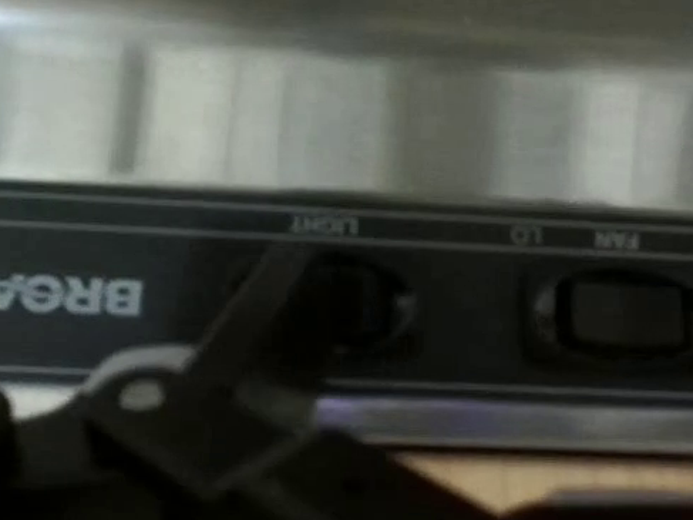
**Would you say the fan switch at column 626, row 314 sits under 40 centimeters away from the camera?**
Yes

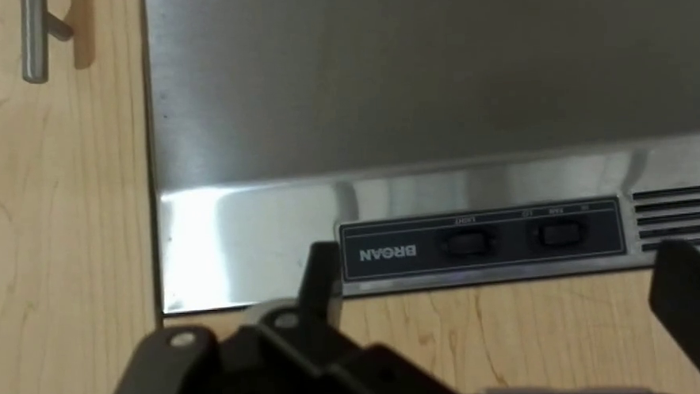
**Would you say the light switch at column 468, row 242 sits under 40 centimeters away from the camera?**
Yes

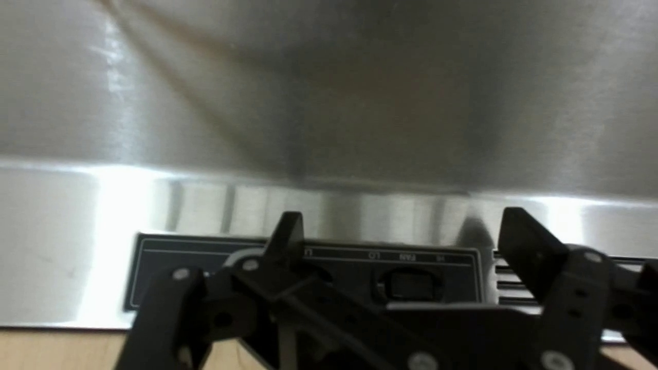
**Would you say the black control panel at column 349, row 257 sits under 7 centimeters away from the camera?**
No

